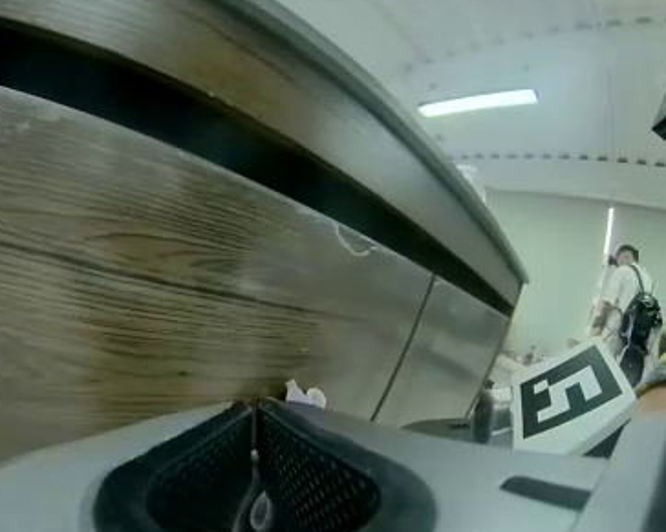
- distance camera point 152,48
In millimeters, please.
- 83 mm, roughly.
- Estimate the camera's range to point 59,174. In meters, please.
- About 0.070 m.
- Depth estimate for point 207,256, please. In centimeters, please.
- I'd estimate 12.3 cm.
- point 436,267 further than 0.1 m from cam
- yes
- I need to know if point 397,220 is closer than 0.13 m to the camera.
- no
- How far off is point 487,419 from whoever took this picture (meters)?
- Depth: 0.159 m.
